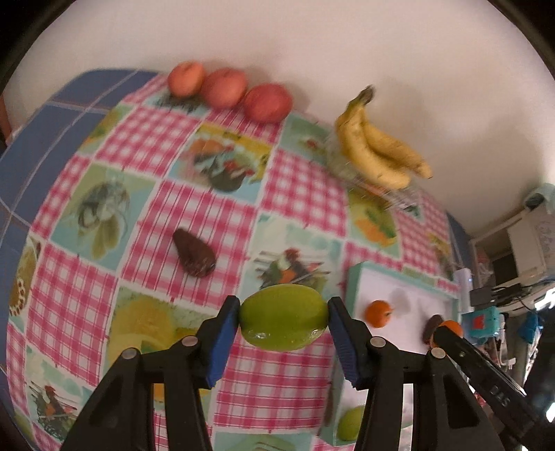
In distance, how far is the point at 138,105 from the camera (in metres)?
0.233

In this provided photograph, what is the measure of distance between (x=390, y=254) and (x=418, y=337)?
152 millimetres

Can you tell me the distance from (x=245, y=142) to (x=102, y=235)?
0.225 metres

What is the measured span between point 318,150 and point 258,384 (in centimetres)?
35.4

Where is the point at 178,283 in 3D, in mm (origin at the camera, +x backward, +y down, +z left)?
(-189, 38, 101)

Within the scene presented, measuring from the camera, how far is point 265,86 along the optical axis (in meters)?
0.268

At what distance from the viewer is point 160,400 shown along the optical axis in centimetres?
13.8

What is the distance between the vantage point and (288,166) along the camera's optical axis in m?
0.292

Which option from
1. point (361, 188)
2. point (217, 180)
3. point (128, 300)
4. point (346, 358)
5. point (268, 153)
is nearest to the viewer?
point (346, 358)

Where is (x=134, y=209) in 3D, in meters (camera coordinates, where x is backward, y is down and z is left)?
(-0.193, -0.038, 0.162)

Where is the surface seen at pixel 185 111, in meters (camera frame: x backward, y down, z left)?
(-0.264, -0.209, 0.151)

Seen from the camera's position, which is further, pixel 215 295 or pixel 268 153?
pixel 268 153

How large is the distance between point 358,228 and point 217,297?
0.215 meters

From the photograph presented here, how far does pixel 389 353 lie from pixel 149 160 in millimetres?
293

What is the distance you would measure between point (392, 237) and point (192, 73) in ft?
1.415

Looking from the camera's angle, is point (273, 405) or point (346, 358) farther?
point (273, 405)

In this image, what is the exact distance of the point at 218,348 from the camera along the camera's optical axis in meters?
0.074

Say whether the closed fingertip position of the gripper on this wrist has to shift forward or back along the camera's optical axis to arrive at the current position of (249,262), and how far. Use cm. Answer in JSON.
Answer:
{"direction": "forward", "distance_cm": 9.5}

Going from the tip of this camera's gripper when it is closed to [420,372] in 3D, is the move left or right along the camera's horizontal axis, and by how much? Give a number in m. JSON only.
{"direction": "right", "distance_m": 0.053}

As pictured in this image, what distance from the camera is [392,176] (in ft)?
0.950

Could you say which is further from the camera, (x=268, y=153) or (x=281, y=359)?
(x=268, y=153)

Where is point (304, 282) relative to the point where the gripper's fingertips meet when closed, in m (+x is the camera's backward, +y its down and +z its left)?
(-0.111, 0.009, -0.027)

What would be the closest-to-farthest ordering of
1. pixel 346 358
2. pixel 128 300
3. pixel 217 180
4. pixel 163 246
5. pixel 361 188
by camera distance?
pixel 346 358 < pixel 128 300 < pixel 163 246 < pixel 217 180 < pixel 361 188

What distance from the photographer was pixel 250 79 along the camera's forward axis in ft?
1.036

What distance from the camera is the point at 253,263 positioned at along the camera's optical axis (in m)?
0.227

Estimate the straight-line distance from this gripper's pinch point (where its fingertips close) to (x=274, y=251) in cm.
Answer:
11.2

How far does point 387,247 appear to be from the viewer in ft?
1.010
